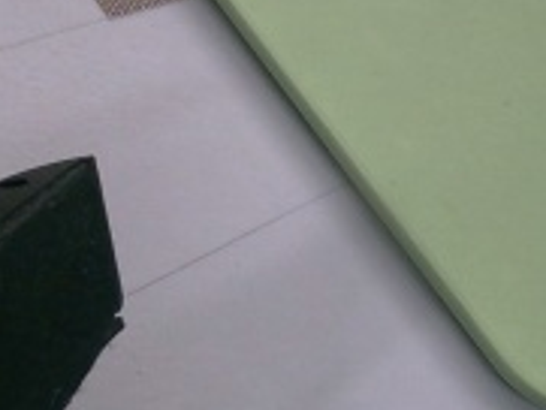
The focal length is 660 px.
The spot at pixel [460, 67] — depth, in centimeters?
24.6 cm
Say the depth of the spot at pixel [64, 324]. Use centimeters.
8.3 cm
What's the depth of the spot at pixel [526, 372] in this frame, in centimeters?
17.8 cm
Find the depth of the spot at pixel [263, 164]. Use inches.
8.5 in
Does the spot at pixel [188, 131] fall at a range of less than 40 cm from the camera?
yes
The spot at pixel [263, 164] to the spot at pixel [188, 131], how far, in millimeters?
26 mm
